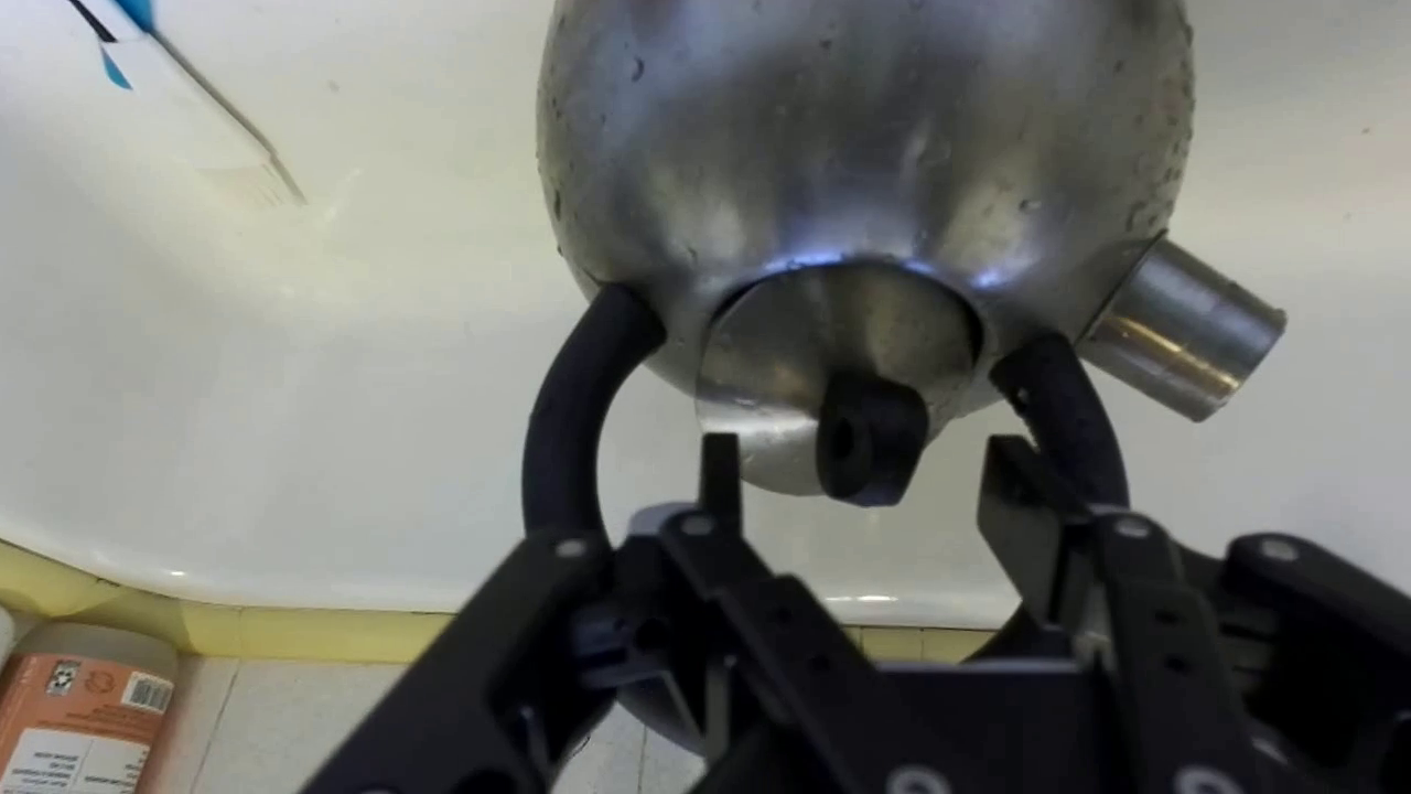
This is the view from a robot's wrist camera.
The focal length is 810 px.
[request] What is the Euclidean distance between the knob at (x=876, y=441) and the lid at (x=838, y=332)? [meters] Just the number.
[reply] 0.022
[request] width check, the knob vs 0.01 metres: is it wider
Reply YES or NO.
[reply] YES
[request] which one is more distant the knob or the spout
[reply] spout
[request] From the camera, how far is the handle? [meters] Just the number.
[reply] 0.152
